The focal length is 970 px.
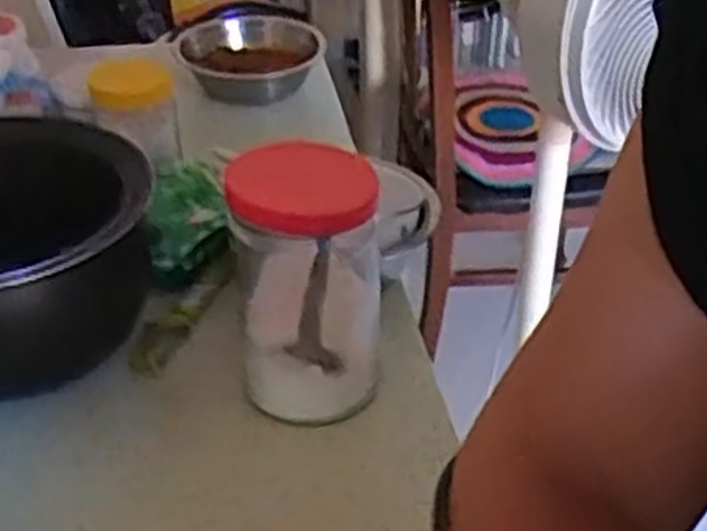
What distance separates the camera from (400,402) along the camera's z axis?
27.96 inches

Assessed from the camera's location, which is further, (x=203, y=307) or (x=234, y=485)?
(x=203, y=307)

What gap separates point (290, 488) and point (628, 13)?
0.488 metres

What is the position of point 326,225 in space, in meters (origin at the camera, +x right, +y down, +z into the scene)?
(-0.016, -0.024, 0.597)

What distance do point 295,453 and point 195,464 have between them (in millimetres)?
67

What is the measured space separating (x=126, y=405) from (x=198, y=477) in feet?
0.294

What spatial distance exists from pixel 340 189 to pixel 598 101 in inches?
13.57

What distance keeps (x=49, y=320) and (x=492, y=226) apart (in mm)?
1054

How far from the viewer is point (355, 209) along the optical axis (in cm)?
60.8

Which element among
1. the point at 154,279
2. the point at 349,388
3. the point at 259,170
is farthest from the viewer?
the point at 154,279

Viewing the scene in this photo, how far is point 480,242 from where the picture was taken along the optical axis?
1.681 m

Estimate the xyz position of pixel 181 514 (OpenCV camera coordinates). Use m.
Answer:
(-0.109, 0.159, 0.625)

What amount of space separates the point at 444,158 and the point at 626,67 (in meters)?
0.724

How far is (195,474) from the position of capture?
0.657 meters

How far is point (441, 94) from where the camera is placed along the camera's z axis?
5.001ft

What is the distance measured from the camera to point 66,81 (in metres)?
0.995

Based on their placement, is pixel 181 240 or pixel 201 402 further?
pixel 181 240

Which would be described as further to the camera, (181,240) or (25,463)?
(181,240)

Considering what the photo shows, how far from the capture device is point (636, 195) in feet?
0.929

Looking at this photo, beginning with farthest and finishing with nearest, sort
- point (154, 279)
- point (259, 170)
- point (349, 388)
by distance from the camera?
point (154, 279) > point (349, 388) > point (259, 170)

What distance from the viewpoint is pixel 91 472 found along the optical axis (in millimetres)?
658

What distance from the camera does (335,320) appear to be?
26.57 inches

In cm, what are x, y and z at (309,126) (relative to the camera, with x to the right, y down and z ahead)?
(-4.8, -15.6, 113.0)
